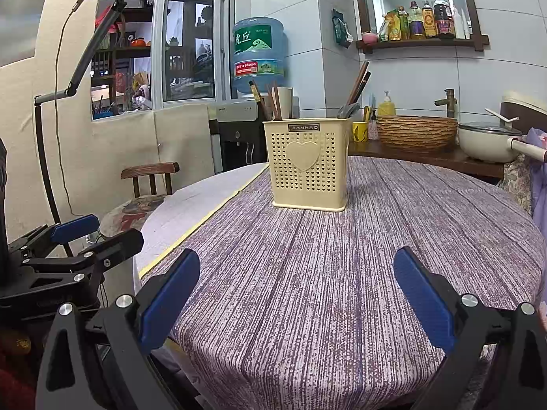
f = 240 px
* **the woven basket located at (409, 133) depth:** 85.9 cm
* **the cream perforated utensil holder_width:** 13.4 cm
